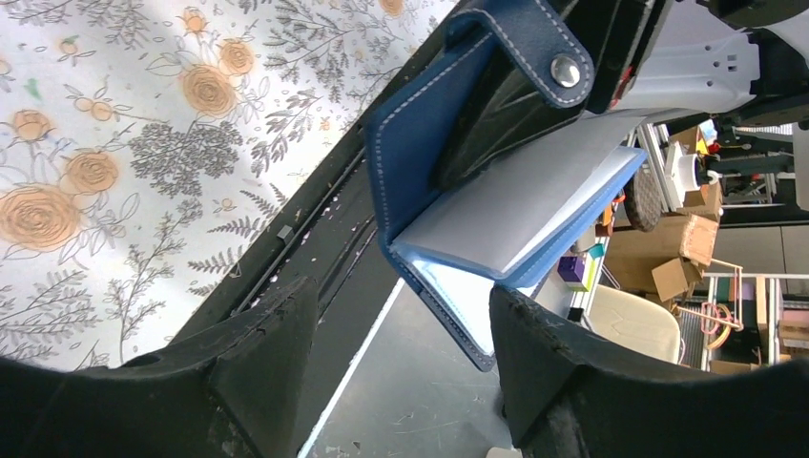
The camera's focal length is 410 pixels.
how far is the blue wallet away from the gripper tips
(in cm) Something like 9.2 cm.
